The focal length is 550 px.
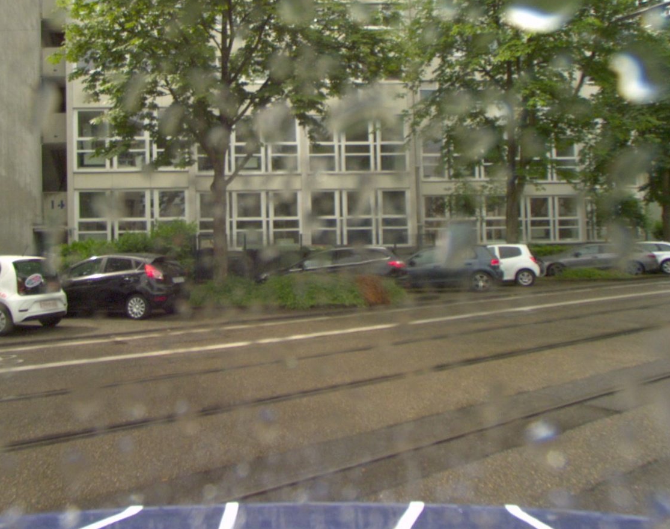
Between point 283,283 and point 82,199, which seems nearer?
point 283,283

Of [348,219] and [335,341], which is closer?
[335,341]

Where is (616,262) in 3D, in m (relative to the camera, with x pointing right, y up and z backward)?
(10.79, 0.16, -24.40)

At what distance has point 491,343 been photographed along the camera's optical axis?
935 centimetres

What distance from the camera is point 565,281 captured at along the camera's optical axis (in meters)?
22.1

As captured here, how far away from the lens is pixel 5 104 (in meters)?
18.3

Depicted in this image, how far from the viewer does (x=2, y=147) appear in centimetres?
1809

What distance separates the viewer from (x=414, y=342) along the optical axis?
954 cm

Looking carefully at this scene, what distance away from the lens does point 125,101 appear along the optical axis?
41.9 feet

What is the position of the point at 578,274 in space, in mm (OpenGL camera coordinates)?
(8853, -281, -22993)

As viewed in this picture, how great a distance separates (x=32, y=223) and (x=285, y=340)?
56.3 feet

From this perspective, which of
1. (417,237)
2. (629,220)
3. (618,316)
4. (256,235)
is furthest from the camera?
(629,220)

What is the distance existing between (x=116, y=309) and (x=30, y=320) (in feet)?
7.36

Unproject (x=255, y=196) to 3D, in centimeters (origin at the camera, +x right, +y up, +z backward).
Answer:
(-418, 340, -2687)

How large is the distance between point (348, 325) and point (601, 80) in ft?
48.8

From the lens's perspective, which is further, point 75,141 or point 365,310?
point 75,141

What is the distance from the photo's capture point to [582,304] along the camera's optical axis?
1536cm

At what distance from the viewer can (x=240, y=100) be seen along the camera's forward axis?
1412 centimetres

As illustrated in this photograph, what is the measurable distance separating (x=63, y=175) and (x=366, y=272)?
19.6 meters

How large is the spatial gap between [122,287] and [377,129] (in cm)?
1929

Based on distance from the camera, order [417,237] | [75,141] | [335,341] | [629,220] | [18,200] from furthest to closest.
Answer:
[629,220], [417,237], [75,141], [18,200], [335,341]

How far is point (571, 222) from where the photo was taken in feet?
125

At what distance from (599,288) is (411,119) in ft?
40.4
